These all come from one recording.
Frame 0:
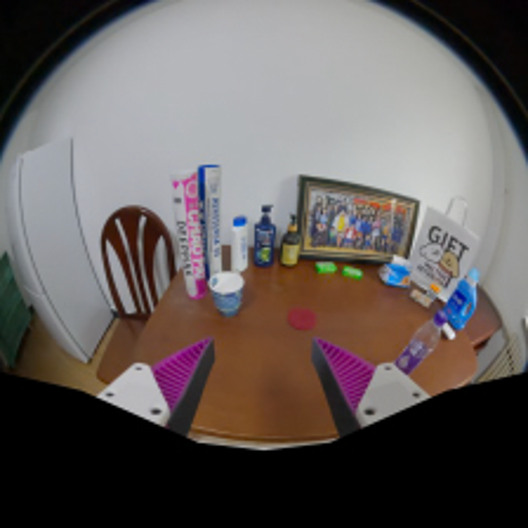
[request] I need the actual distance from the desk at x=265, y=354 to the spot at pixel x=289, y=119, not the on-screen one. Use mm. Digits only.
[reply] 814
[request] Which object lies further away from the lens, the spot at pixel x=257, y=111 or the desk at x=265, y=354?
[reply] spot at pixel x=257, y=111
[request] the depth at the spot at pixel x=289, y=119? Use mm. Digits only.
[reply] 656
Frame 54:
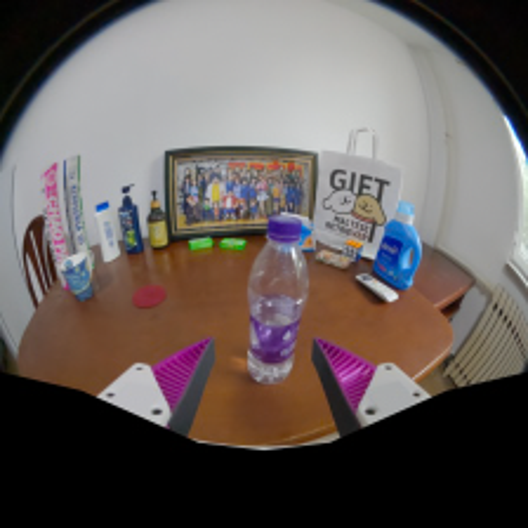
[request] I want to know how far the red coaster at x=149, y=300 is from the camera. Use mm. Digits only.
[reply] 413
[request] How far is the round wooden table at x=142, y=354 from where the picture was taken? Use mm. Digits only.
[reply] 283
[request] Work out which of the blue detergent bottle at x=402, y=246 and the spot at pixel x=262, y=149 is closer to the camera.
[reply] blue detergent bottle at x=402, y=246
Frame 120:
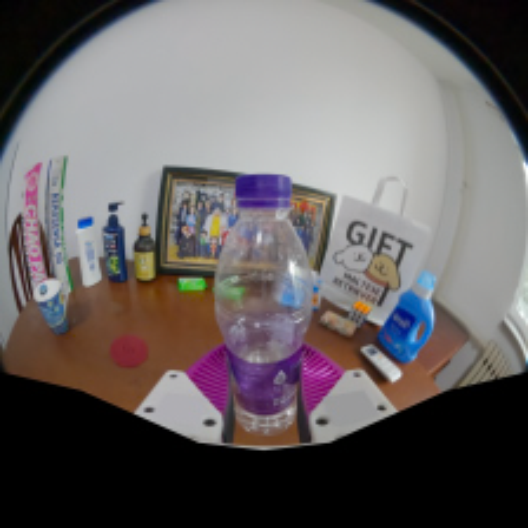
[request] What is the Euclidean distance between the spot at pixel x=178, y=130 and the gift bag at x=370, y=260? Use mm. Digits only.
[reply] 741
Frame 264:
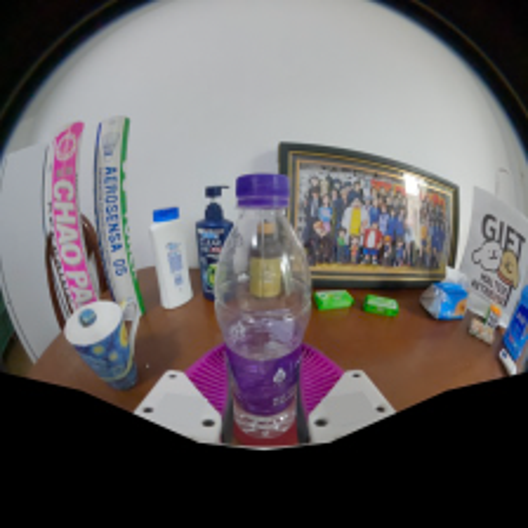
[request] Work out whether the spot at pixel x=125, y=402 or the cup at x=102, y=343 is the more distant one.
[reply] spot at pixel x=125, y=402
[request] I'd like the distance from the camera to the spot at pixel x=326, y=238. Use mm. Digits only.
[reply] 472
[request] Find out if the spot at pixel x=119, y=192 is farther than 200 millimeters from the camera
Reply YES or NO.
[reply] YES.
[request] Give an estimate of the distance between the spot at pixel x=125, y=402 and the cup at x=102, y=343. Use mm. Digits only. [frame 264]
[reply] 106
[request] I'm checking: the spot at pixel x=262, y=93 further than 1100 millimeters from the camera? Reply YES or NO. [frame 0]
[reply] NO.
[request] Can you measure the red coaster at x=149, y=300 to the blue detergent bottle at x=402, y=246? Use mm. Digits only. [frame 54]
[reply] 652
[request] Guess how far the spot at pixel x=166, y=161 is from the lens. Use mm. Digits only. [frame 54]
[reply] 610
